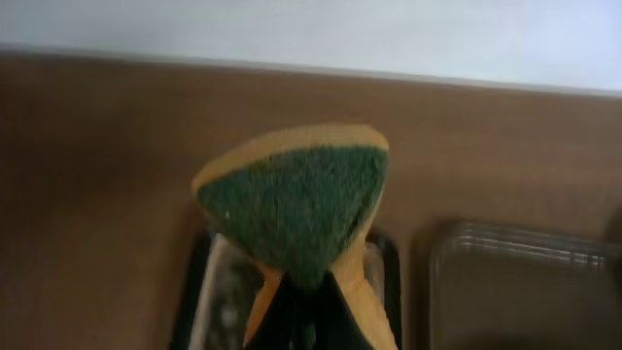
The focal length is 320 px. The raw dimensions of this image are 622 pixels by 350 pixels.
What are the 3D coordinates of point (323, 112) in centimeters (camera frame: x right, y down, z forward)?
(1.5, -8.2, 40.7)

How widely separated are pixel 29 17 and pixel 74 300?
36.8 cm

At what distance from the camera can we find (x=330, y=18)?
0.365 m

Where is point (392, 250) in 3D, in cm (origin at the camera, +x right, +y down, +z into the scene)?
(8.1, 7.5, 31.9)

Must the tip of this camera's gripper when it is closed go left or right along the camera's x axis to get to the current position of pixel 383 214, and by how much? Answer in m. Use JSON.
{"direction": "right", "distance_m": 0.079}

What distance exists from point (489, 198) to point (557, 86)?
207 millimetres

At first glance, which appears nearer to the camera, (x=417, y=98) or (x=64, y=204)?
(x=64, y=204)

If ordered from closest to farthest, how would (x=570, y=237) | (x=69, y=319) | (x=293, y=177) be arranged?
(x=293, y=177) → (x=69, y=319) → (x=570, y=237)

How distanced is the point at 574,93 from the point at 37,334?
2.217ft

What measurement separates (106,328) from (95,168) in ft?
0.589

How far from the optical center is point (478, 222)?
1.100 ft

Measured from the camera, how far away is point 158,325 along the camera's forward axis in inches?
11.48

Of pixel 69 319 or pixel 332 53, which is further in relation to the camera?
pixel 332 53

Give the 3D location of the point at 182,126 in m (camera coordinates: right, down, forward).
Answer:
(-0.162, -0.062, 0.395)

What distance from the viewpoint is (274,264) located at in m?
0.088

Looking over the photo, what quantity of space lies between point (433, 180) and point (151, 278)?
0.319 m

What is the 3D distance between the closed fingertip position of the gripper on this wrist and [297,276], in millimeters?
10

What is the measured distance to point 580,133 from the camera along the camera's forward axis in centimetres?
39.5

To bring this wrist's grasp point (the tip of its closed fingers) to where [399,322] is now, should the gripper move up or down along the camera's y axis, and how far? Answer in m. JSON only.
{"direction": "down", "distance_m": 0.101}

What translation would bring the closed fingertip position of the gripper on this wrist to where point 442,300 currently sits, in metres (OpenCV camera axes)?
(0.127, 0.087, 0.207)

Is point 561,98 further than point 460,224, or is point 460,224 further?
point 561,98

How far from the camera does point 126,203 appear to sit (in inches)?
13.66

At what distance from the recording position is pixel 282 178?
0.088 metres

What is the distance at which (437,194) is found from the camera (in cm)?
35.4

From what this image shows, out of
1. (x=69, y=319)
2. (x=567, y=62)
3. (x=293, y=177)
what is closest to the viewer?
(x=293, y=177)

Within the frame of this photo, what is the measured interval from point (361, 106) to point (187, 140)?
22.3 cm

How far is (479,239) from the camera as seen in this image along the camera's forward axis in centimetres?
32.9
